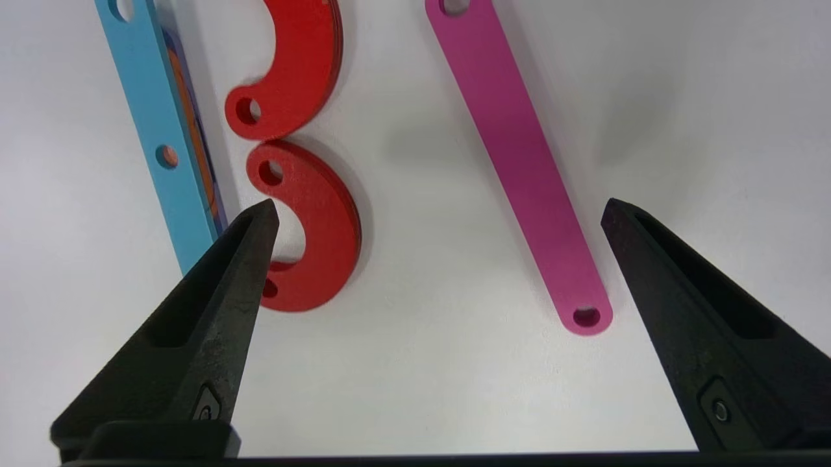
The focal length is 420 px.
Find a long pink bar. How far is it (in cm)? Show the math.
Position in the image: (469, 33)
Edge pixels: (497, 173), (550, 150)
Size in pixels = sqrt((550 - 497)^2 + (173 - 150)^2) = 58 px
Actual size ≈ 1.7 cm
Distance from the camera = focal length * actual size / size in pixels = 420 * 1.7 / 58 = 12.3 cm
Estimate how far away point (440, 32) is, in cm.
12.5
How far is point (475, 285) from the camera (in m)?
0.16
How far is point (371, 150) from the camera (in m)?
0.15
